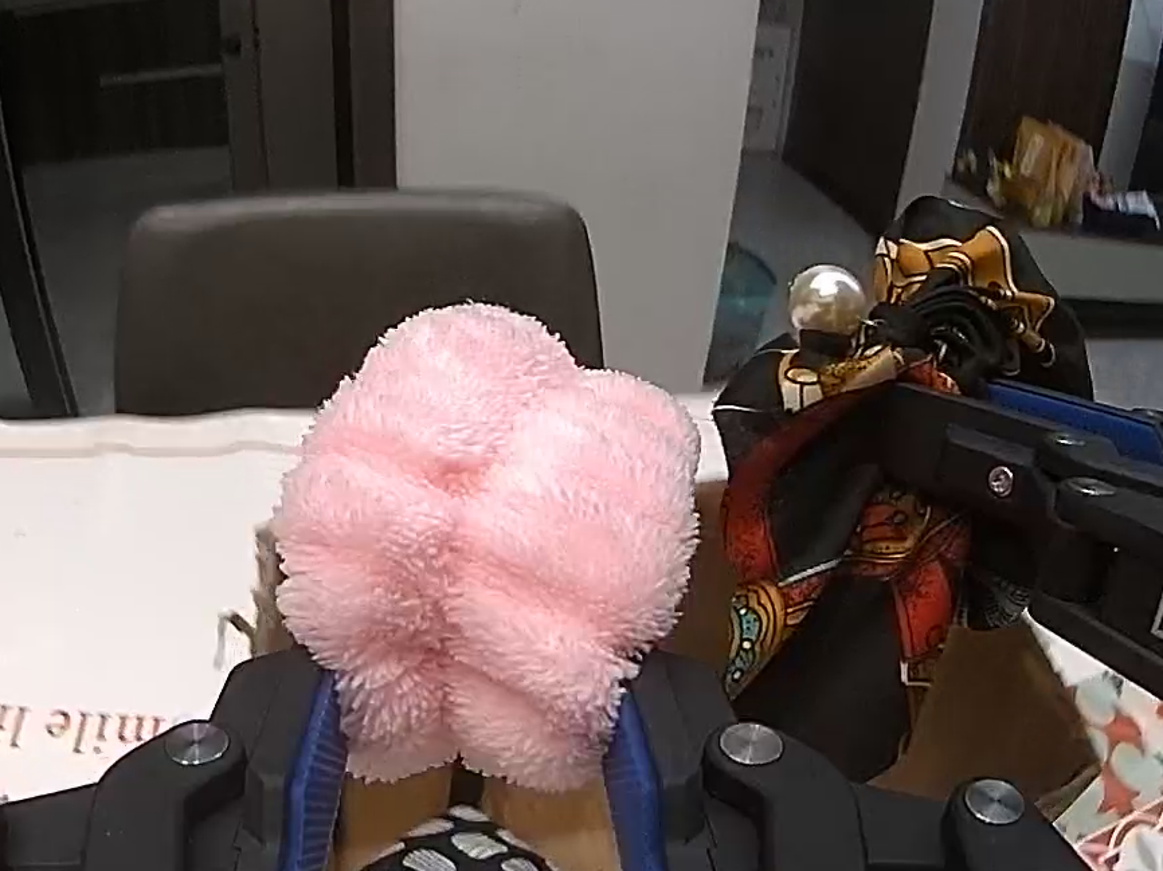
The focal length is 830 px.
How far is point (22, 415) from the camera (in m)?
1.679
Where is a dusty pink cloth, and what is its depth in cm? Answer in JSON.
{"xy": [484, 525], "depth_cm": 9.6}
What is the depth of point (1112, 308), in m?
2.059
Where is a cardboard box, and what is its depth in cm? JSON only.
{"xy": [999, 713], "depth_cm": 21.7}
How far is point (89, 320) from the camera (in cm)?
211.0
